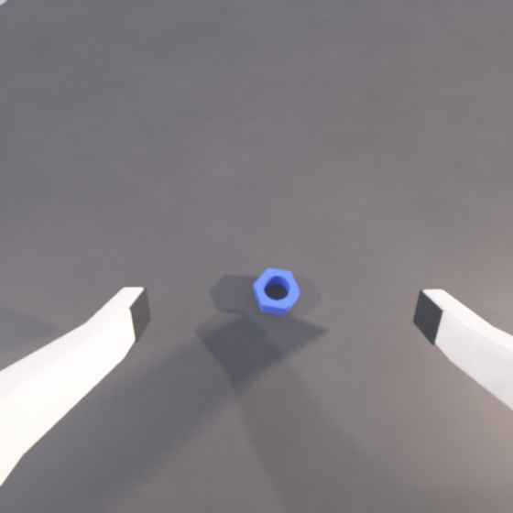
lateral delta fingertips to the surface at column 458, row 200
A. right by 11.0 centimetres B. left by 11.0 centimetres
A.

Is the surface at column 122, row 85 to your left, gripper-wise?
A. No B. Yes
B.

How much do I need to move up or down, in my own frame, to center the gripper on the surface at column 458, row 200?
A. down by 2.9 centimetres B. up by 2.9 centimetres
B.

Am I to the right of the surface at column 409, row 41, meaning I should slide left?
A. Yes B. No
B.

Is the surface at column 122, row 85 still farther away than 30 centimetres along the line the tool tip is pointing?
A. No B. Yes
A.

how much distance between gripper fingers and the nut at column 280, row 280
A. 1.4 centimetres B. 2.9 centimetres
B.

